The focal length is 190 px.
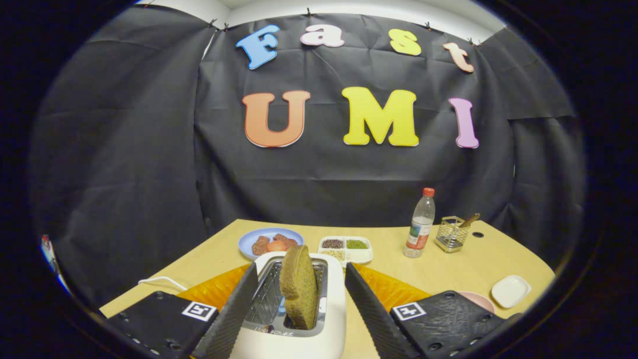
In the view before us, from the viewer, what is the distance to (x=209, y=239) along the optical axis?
1.823 feet

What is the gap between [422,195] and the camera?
0.835m

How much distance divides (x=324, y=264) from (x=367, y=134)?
28.71 inches

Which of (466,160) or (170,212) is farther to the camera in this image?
(466,160)

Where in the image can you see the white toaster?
(292, 342)

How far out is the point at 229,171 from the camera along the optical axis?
791 mm

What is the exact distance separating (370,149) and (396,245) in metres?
0.490

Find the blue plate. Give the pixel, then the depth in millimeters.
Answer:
(246, 244), 528 millimeters

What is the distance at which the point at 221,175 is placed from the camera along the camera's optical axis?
2.660 feet

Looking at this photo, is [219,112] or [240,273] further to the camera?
[219,112]

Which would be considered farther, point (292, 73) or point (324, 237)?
point (292, 73)

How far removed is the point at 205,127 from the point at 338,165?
2.141 feet

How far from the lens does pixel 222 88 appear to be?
0.726 metres

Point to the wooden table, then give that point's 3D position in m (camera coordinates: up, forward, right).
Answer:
(444, 268), at (-0.278, 0.372, 0.350)

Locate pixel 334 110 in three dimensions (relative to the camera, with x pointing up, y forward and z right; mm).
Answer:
(363, 816, 73)

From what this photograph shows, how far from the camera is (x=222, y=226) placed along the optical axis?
830 millimetres

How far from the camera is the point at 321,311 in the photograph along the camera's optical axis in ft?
0.437

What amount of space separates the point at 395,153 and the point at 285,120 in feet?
1.758

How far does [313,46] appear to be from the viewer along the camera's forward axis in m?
0.761

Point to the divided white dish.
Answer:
[345,249]

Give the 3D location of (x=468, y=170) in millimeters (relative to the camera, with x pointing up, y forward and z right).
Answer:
(55, 784, 813)
